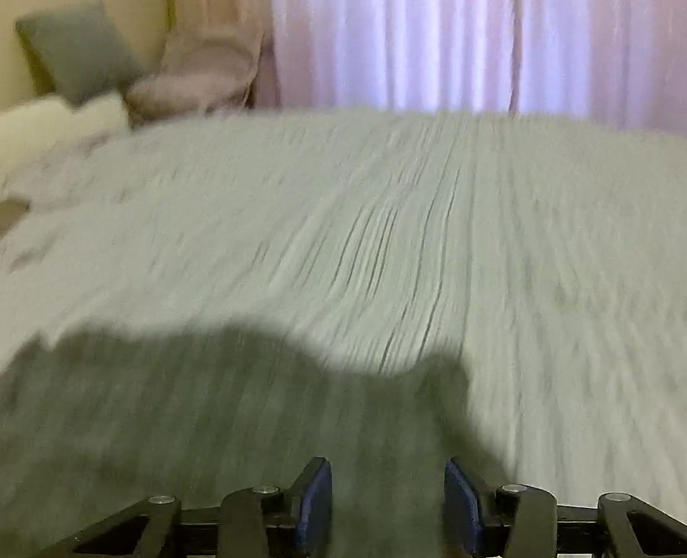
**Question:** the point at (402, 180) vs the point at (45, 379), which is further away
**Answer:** the point at (402, 180)

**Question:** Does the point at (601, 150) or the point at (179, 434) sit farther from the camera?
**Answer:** the point at (601, 150)

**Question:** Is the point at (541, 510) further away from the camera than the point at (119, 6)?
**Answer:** no

